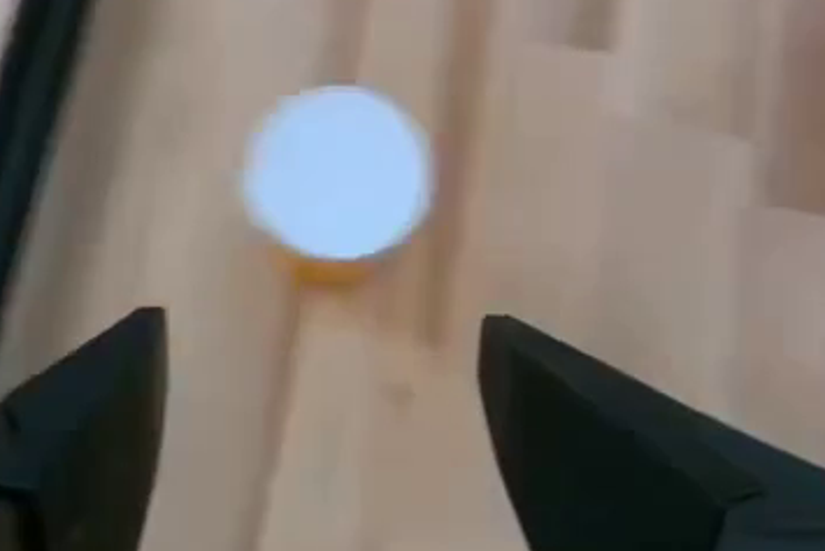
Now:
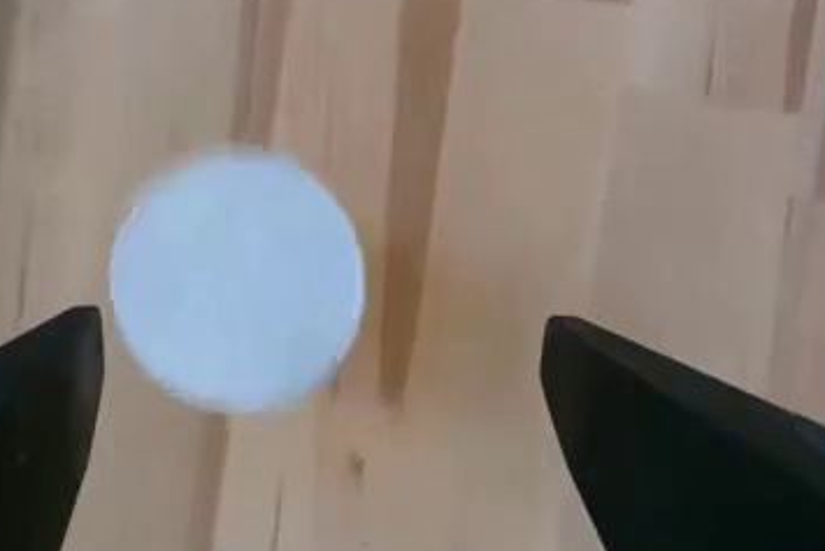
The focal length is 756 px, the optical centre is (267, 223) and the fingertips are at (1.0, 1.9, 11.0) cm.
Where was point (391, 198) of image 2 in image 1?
[432, 213]
